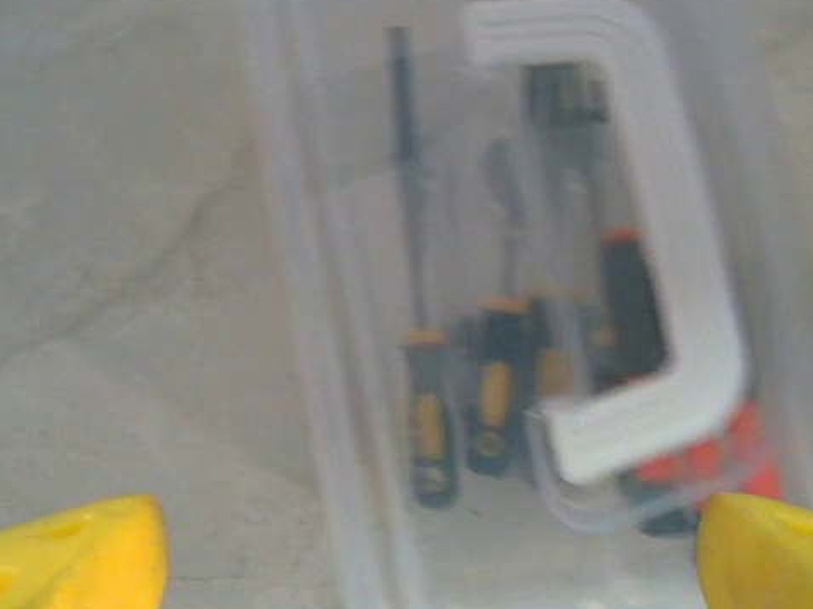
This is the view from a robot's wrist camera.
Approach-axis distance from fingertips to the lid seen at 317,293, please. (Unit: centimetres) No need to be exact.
Approx. 21 cm
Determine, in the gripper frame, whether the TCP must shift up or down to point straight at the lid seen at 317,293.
Down
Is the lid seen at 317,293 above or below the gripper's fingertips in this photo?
Above
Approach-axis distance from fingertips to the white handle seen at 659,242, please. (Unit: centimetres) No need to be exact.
Approx. 10 cm
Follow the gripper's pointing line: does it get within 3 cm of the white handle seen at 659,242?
No
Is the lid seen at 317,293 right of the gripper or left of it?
Left
